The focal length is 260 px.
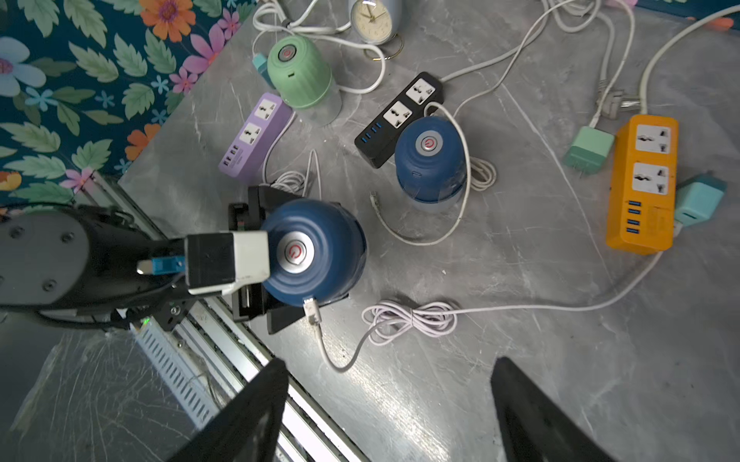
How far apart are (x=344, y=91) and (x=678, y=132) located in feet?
1.603

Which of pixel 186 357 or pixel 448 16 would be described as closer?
pixel 186 357

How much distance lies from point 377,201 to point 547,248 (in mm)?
238

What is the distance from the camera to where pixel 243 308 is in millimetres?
234

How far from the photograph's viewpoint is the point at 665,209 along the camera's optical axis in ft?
0.950

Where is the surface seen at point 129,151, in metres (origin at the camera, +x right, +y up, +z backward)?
(-0.591, 0.159, -0.603)

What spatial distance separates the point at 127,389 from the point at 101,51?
57.8 cm

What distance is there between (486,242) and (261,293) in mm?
281

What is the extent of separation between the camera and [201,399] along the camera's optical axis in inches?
15.06

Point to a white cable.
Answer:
[409, 320]

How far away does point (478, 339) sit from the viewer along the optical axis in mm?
324

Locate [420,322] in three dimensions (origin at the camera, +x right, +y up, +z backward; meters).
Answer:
(0.052, -0.121, -0.345)

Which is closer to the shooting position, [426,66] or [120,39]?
[426,66]

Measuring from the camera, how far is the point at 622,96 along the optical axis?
33.9 cm

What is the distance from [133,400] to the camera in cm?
40.6

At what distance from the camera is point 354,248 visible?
0.223m

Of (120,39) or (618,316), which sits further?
(120,39)

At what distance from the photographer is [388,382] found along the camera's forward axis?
0.335 meters
